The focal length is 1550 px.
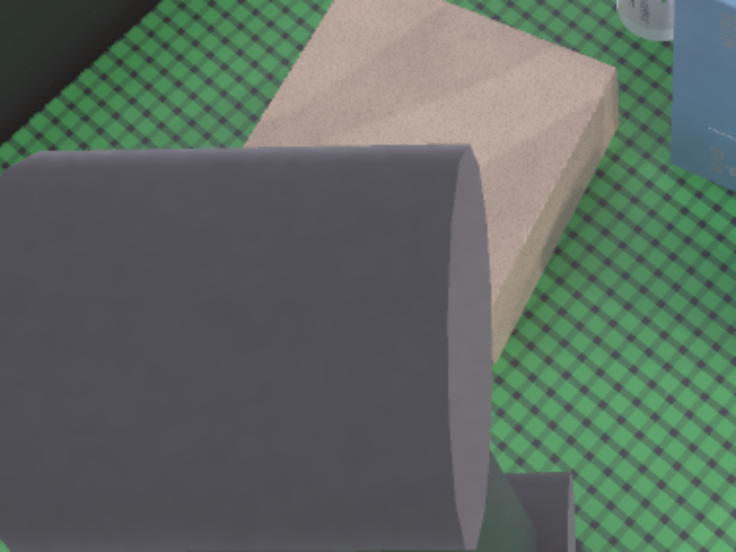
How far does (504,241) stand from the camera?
0.924 metres

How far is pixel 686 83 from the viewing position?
0.901m

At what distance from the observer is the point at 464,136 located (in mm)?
955

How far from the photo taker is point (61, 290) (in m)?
0.311

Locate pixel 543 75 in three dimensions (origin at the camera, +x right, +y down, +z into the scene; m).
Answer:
(0.109, -0.126, 0.962)

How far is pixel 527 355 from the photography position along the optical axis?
97.8cm

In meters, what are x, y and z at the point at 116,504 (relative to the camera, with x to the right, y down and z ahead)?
(-0.049, 0.045, 0.317)

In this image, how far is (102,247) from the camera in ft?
1.028

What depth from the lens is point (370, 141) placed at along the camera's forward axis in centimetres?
96.4

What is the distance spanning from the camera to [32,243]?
0.316m

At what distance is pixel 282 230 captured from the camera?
12.13 inches
